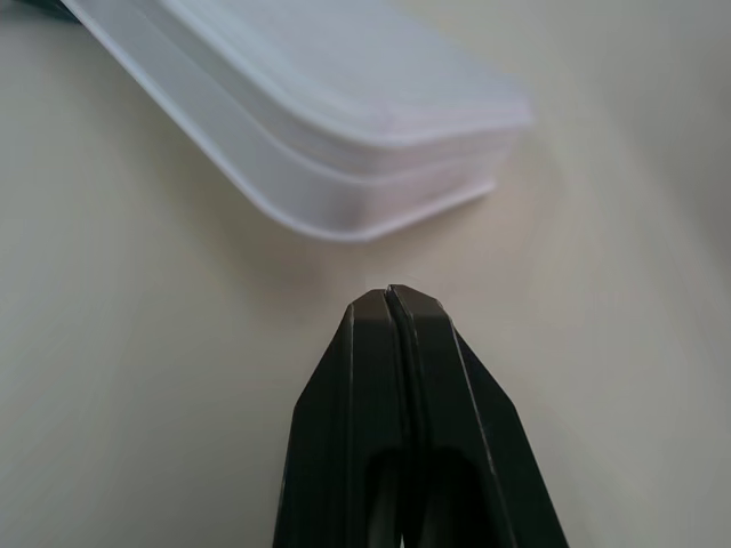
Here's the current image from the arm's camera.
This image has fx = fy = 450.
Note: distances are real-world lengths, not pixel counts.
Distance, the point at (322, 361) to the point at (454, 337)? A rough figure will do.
~2 cm
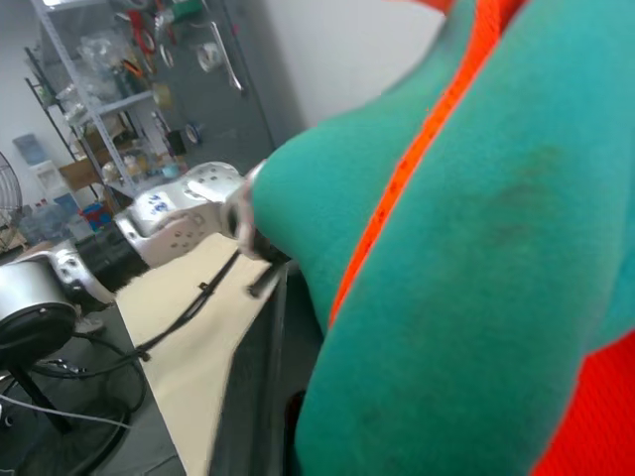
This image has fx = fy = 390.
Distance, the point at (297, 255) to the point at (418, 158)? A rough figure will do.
~3 cm
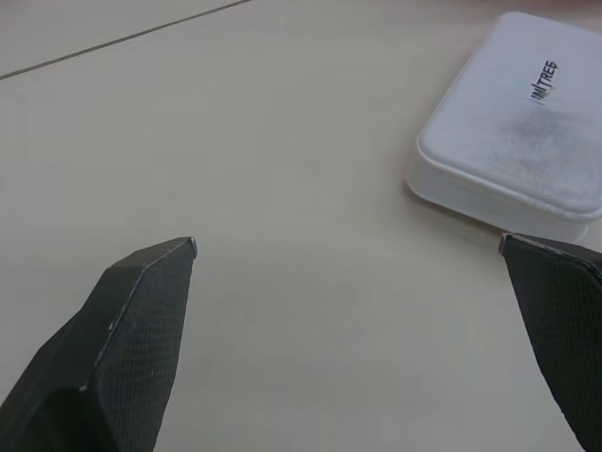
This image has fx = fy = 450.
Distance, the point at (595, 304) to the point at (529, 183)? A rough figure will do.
~12 cm
